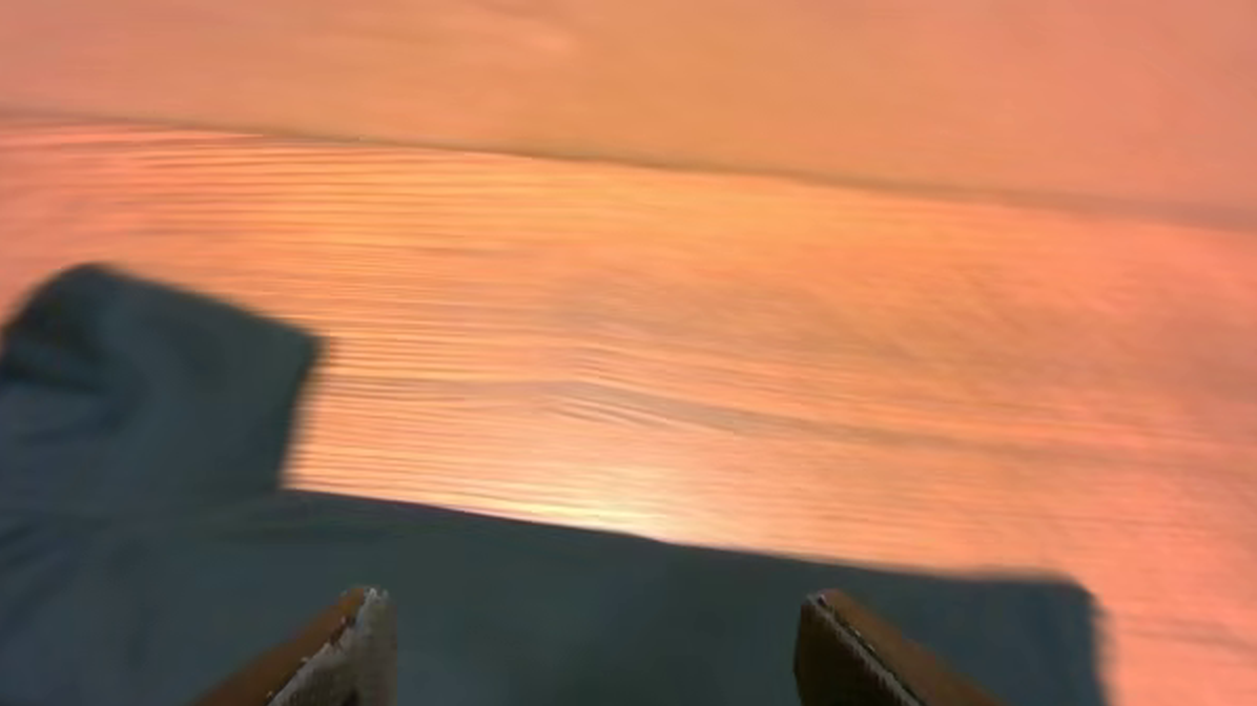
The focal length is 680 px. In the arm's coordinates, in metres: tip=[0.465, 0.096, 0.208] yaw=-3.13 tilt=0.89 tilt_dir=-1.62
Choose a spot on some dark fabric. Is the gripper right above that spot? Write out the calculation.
Dark fabric: at (129, 564)
Where the gripper would land: (557, 685)
Error right in the image ≈ -0.191 m
Error up in the image ≈ 0.046 m
Image right, in the arm's axes = (cos(yaw), sin(yaw)) = (cos(-3.13), sin(-3.13)) = (-1.000, -0.012)
Image up, in the arm's axes = (-sin(yaw), cos(yaw)) = (0.012, -1.000)
Move = error right * image right + error up * image up = -0.191 * (-1.000, -0.012) + 0.046 * (0.012, -1.000) = (0.192, -0.044) m
Goal = tip + move = (0.465, 0.096) + (0.192, -0.044) = (0.657, 0.052) m
Distance to move = sqrt(0.192^2 + (-0.044)^2) = 0.197 m
Lined up (within 0.02 m)? 0.197 >= 0.02, so no
